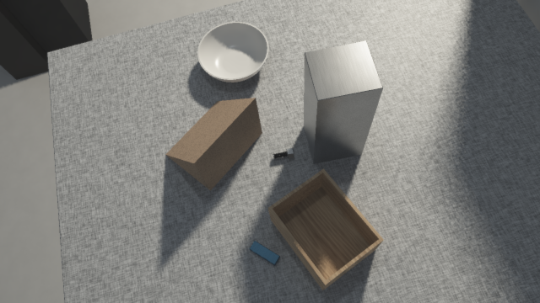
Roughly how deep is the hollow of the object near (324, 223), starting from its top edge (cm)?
7.0 cm
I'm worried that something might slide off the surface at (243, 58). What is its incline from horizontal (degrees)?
0°
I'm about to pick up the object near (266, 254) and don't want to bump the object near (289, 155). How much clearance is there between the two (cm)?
15.5 cm
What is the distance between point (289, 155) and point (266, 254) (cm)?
18.5 cm
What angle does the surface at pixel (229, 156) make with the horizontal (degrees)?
90°
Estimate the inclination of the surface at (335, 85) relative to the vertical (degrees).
90°
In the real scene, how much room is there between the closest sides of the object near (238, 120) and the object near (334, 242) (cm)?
12.3 cm
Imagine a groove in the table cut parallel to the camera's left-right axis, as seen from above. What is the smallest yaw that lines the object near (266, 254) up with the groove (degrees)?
32°
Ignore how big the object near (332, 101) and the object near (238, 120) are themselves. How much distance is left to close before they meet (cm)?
8.2 cm
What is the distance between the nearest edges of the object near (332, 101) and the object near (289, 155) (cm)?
3.2 cm
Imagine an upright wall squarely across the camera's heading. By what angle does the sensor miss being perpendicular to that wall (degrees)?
25°
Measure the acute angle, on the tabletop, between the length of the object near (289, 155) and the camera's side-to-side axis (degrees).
10°
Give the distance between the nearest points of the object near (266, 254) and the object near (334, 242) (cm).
2.5 cm
